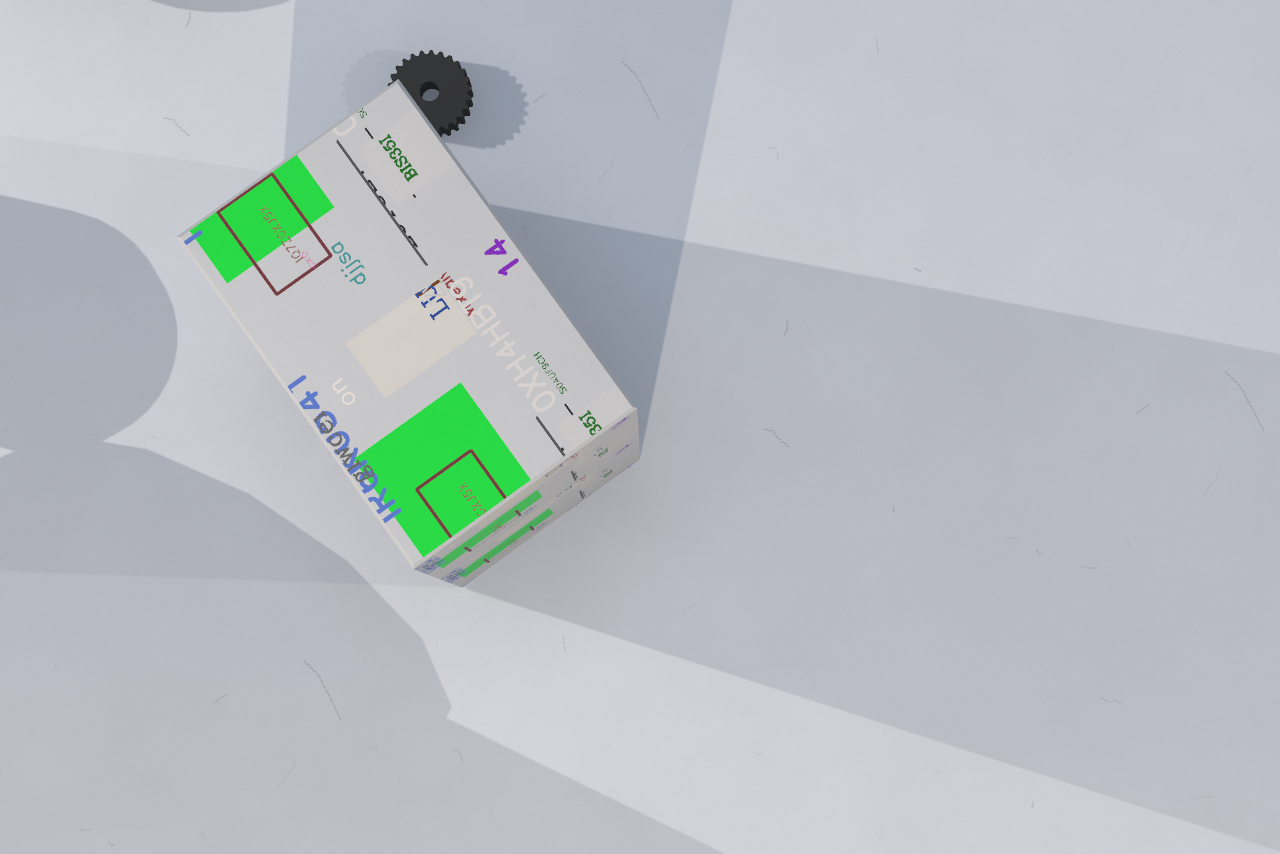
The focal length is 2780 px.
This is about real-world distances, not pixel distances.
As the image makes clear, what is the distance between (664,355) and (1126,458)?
13.2cm

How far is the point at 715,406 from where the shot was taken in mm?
774

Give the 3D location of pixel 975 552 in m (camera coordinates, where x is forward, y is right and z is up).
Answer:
(0.771, 0.093, -0.035)

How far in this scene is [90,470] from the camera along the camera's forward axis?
2.538ft

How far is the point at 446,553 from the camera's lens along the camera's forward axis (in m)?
0.632

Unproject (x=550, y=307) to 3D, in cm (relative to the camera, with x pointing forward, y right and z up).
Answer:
(61.7, -2.0, 2.6)

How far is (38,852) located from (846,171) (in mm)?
293

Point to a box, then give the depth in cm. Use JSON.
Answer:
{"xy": [417, 339], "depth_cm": 61.6}

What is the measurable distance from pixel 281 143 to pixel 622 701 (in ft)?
0.600

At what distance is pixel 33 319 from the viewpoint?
0.777m

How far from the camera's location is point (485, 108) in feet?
2.564

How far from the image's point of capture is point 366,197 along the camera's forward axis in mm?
619

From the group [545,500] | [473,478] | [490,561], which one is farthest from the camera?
[490,561]

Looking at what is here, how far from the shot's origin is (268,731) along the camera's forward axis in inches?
30.21

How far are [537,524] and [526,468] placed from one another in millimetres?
127

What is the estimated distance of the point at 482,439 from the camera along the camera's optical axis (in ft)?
2.015

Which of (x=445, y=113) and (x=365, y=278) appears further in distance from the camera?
(x=445, y=113)

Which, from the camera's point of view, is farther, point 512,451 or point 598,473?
point 598,473
